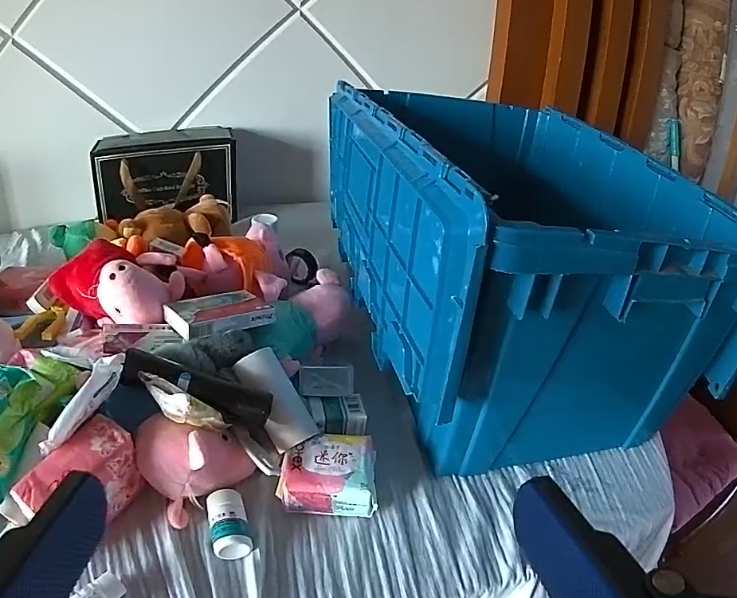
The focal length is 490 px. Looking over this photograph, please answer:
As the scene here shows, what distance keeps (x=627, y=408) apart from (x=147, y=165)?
862 millimetres

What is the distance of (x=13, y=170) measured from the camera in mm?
837

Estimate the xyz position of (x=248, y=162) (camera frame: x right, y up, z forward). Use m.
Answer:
(-0.257, 0.304, 1.030)

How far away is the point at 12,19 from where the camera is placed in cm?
67.4

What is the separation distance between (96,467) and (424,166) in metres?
0.369

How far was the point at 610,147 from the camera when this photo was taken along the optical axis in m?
0.669

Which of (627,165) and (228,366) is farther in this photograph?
(627,165)

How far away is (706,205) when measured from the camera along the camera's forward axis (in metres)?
0.496

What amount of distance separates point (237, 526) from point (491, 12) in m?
1.160

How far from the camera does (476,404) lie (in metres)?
0.399

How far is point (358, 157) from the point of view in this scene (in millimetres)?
546

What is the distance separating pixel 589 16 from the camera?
0.921 metres

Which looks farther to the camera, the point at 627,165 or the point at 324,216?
the point at 324,216

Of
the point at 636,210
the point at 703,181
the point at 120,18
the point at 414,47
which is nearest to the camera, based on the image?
the point at 636,210

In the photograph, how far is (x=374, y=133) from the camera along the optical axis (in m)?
0.505

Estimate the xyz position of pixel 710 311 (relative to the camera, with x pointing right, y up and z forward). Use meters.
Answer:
(0.335, -0.005, 0.395)

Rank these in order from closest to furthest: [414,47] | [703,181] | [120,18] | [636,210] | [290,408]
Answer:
[290,408], [636,210], [120,18], [414,47], [703,181]

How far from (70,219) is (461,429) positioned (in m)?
0.956

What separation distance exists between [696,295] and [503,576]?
1.007ft

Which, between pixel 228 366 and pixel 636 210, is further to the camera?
pixel 636 210

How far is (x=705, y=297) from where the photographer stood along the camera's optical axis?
37.4 centimetres

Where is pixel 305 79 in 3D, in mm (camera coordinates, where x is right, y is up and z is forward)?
(-123, 474, 978)

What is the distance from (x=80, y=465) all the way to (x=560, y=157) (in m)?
0.831
